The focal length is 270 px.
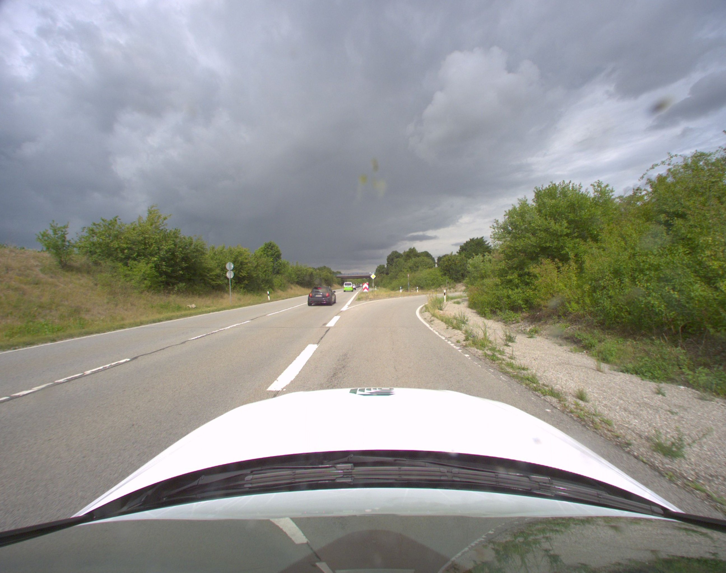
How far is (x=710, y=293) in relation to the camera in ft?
17.1

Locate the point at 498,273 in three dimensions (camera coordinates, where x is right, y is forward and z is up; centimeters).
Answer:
(650, 1357, 57)

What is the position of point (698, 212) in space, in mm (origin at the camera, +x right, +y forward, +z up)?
(7889, 6477, 1705)

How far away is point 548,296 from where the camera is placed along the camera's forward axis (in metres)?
9.28

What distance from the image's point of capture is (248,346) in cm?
675

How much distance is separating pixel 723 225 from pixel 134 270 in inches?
1039

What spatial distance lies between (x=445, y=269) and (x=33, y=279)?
154ft

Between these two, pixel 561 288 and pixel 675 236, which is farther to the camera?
pixel 561 288

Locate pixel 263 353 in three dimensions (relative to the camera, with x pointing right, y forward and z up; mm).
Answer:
(-2354, 6086, -1521)

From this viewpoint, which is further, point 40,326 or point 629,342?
point 40,326

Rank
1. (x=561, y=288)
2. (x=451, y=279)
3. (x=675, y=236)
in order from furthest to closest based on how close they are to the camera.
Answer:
(x=451, y=279) > (x=561, y=288) > (x=675, y=236)

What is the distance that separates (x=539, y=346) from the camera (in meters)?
7.24

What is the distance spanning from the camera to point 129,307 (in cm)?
1502

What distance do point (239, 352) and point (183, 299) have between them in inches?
696

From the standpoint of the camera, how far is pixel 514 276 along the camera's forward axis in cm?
1182

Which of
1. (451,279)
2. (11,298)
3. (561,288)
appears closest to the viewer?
(561,288)

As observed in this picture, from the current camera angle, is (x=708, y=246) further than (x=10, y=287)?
No

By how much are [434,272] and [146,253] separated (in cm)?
4096

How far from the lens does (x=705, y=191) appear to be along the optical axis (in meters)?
7.80

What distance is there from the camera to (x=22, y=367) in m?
5.17

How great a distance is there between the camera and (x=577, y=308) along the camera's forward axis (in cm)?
801

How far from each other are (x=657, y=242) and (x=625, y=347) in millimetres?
2844

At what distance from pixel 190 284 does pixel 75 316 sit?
1103cm
